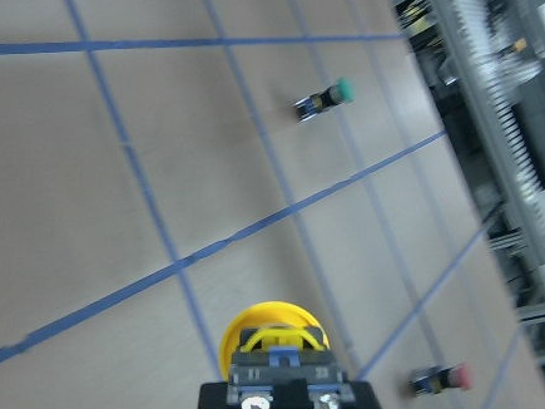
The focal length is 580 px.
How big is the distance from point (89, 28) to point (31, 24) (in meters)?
0.069

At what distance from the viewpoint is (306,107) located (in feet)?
2.800

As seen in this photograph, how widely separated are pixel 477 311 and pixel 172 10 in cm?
84.7

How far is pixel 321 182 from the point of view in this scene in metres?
0.854

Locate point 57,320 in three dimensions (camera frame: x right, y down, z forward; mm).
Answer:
(-172, 92, 454)

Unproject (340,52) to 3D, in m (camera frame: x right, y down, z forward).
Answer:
(0.121, -0.273, 1.054)

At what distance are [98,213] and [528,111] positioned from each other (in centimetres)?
184.2

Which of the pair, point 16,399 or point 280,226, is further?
point 280,226

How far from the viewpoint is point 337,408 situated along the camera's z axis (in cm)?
13.8

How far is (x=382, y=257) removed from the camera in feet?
3.065

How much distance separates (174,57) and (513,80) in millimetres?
1809

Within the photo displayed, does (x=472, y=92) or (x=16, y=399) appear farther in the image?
(x=472, y=92)

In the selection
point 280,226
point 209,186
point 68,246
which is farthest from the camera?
point 280,226

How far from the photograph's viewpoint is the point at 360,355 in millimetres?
789

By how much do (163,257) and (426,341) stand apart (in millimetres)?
560

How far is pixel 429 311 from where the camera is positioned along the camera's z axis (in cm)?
100.5

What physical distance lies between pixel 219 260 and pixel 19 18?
309 mm

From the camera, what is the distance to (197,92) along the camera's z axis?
27.25 inches

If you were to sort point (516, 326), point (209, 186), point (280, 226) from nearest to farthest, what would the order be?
1. point (209, 186)
2. point (280, 226)
3. point (516, 326)

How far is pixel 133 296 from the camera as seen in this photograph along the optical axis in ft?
1.710

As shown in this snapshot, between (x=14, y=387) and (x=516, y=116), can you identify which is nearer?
(x=14, y=387)

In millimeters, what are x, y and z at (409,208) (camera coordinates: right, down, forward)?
(248, 8, 1077)

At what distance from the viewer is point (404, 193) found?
1.082 meters
